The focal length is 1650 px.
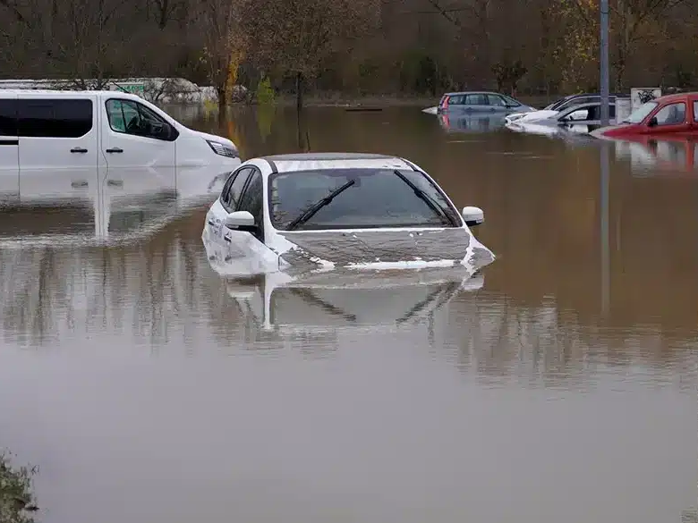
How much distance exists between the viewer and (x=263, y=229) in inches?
583

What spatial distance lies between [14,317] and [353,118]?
5617 centimetres

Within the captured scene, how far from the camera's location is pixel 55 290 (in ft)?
48.6

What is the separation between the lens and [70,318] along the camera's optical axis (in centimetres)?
1304

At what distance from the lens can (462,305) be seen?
44.5 feet

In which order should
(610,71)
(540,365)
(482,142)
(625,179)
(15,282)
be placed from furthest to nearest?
(610,71) > (482,142) > (625,179) > (15,282) > (540,365)

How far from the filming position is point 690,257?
16.8m

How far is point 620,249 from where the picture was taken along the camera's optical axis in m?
17.6

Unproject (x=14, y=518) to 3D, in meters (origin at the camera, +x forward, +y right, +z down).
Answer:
(6.99, -1.42, 1.09)

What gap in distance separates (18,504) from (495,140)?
39.9m

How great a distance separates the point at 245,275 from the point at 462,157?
22293 millimetres

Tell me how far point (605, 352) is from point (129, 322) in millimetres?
3776

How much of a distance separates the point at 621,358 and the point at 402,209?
428 centimetres

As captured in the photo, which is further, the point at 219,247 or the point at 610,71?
the point at 610,71

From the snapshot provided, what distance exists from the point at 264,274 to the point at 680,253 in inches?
188

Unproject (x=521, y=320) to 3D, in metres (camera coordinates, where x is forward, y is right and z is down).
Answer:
(12.86, 1.34, 0.46)

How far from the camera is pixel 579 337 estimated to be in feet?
39.4

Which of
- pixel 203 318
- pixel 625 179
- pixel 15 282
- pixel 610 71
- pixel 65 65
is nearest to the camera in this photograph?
pixel 203 318

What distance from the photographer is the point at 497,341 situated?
11.9 m

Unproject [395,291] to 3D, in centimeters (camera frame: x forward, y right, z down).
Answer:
(1393, 40, 26)

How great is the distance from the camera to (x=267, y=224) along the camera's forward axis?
14729 millimetres

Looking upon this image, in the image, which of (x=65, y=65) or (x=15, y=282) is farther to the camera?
(x=65, y=65)

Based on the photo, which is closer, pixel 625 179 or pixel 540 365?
pixel 540 365
